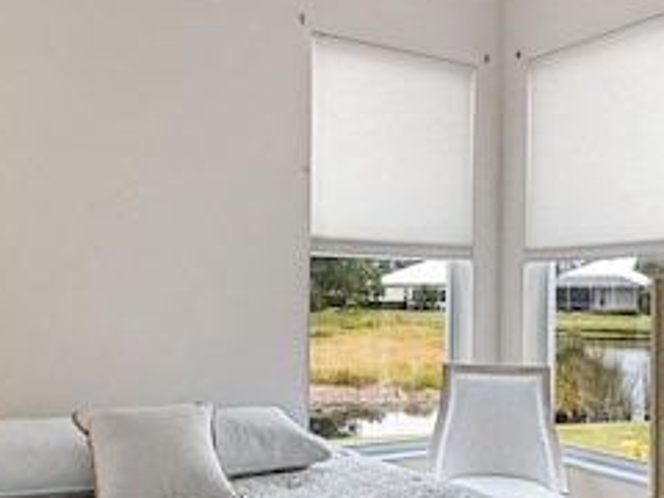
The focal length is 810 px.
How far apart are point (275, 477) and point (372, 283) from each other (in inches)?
50.1

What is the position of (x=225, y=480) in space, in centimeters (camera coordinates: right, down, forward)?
(-31, 68, 233)

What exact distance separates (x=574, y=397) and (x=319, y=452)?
142cm

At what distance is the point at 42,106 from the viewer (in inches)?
116

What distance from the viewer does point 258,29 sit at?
11.0 ft

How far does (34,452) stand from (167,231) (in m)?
1.05

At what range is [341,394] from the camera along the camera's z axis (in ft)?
11.7

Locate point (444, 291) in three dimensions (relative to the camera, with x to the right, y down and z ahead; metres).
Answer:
(0.55, 0.21, 3.90)

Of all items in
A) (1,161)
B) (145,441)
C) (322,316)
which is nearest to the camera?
(145,441)

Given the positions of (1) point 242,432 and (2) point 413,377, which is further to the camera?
(2) point 413,377

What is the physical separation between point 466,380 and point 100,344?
4.89 ft

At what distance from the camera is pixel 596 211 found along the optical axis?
11.3 feet

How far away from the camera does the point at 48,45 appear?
2.97 meters

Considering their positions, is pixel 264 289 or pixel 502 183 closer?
pixel 264 289

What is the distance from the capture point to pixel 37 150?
2.92 m

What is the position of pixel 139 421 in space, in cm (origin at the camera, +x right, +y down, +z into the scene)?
(-57, 52, 239)

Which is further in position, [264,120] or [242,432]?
[264,120]

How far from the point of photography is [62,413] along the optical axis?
289 cm

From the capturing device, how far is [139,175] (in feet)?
10.1

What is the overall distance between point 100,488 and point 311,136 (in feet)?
5.85

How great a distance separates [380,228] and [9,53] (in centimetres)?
163

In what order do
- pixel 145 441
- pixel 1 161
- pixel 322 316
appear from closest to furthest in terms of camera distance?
1. pixel 145 441
2. pixel 1 161
3. pixel 322 316

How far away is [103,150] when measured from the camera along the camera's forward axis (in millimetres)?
3034
